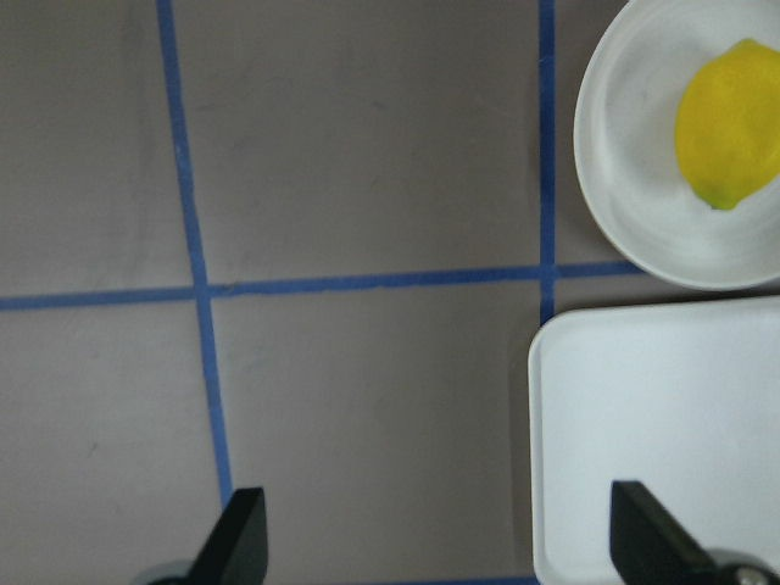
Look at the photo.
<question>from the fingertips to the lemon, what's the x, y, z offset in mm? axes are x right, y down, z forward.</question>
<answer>170, -144, 147</answer>
